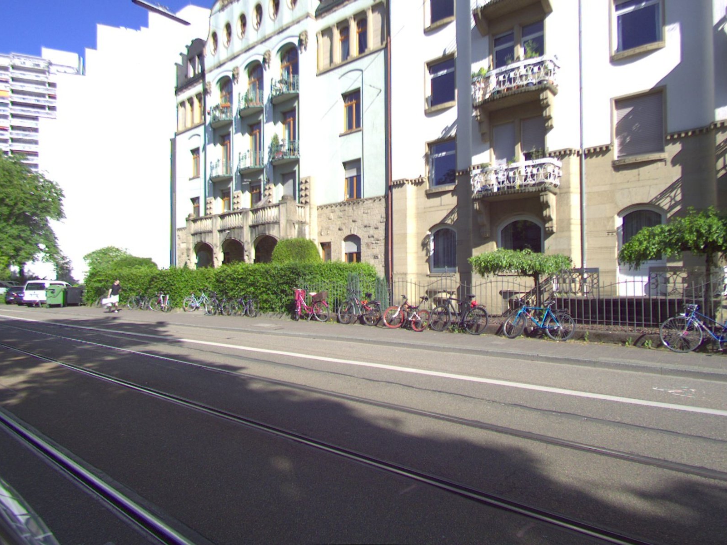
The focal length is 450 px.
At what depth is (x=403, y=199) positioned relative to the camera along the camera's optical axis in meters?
20.3

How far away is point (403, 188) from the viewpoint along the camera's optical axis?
66.7 feet

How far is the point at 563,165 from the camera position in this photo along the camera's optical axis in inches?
624

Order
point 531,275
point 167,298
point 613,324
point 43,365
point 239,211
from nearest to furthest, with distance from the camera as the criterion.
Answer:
point 43,365 < point 613,324 < point 531,275 < point 167,298 < point 239,211

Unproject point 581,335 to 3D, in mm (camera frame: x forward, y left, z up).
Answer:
(10074, -4860, -1364)

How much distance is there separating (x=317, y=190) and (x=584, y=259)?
13.7m

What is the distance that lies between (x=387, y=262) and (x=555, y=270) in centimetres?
931

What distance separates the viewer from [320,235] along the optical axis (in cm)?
2392

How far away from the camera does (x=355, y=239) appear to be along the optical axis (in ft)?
74.4

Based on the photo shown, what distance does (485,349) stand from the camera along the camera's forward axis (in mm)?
9367

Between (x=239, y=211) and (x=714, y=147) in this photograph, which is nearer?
(x=714, y=147)

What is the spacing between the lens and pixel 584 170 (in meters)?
15.7

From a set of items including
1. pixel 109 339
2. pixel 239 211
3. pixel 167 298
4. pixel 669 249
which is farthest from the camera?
pixel 239 211

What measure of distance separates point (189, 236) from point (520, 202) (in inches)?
809

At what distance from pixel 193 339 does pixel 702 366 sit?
11.4m

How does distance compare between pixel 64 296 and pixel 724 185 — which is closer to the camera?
pixel 724 185

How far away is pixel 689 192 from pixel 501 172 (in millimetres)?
6069

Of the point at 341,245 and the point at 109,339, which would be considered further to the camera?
the point at 341,245

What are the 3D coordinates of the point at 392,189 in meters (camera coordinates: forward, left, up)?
(20.72, -1.33, 3.68)

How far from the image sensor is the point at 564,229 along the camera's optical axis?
15.8m

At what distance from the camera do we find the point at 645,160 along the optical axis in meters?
14.6

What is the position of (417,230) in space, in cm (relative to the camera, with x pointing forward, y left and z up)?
(2015, -241, 184)

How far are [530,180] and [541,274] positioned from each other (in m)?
3.54
